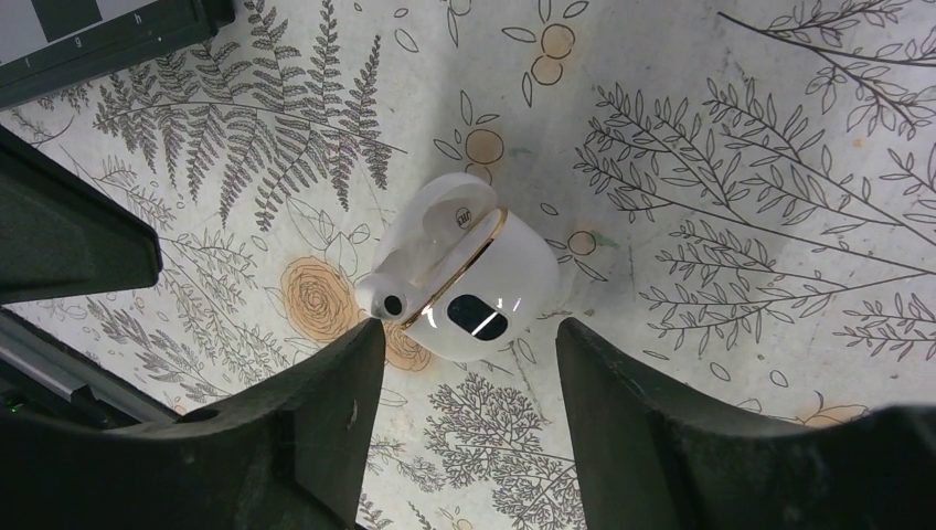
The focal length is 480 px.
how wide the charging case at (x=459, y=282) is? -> That'd be about 4.9 cm.
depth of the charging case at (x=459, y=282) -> That's 13.4 cm.
